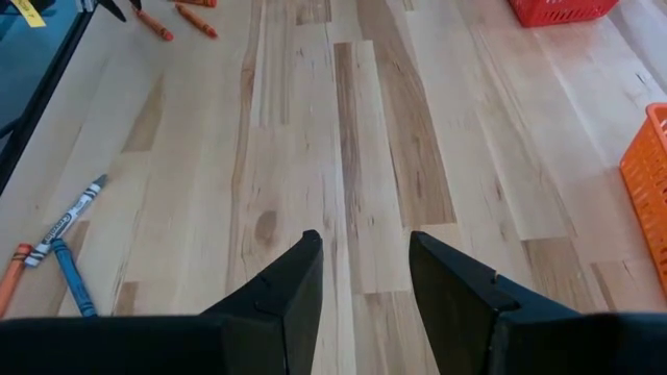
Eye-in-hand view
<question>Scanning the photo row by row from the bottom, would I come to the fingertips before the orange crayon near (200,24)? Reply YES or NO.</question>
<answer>YES.</answer>
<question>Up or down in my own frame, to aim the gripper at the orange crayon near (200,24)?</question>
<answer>Move the gripper up.</answer>
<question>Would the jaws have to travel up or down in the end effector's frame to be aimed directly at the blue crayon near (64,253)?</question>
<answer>Move down.</answer>
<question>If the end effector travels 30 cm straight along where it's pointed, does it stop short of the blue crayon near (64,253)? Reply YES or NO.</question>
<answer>NO</answer>
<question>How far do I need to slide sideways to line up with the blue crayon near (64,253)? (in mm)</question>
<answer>234 mm left.</answer>
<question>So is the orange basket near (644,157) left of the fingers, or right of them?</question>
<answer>Right, I think.</answer>
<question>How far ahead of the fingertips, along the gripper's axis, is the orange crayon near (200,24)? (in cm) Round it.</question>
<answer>I'd say 36 cm.</answer>
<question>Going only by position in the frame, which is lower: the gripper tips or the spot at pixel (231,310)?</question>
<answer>In the frame, the spot at pixel (231,310) appears lower than the gripper tips.</answer>
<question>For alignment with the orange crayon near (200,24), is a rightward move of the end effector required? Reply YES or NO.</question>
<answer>NO</answer>
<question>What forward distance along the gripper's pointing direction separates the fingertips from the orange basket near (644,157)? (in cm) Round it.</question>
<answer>14 cm or so.</answer>
